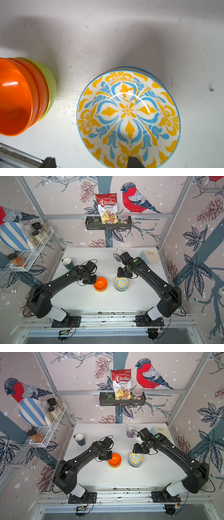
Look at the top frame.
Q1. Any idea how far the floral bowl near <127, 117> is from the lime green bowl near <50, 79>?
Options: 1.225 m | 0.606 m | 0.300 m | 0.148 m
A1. 0.148 m

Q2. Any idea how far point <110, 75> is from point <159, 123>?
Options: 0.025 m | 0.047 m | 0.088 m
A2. 0.088 m

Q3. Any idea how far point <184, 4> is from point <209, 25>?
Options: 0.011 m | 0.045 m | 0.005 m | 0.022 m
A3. 0.045 m

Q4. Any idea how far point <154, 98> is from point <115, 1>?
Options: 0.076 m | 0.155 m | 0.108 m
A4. 0.155 m

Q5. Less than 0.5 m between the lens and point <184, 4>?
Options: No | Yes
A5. Yes

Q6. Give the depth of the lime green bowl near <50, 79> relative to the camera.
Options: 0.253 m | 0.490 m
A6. 0.253 m

